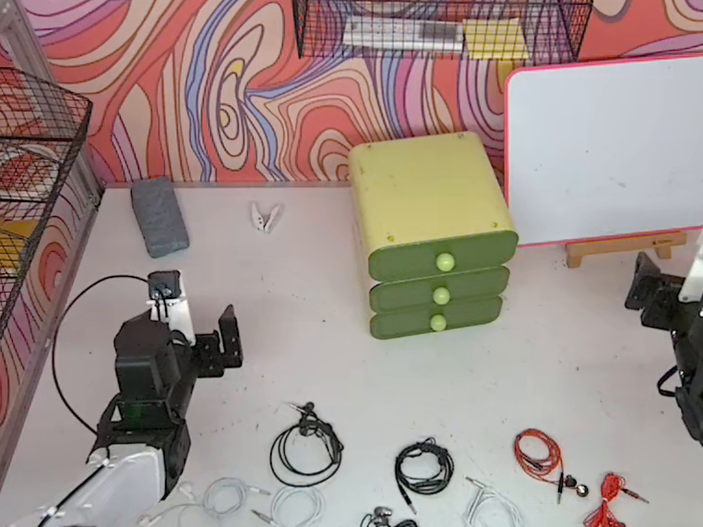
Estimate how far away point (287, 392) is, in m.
0.982
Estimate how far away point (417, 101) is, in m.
1.139
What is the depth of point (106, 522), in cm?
52.7
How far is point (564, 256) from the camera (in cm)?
109.9
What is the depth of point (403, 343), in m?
0.999
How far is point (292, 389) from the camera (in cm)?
97.9
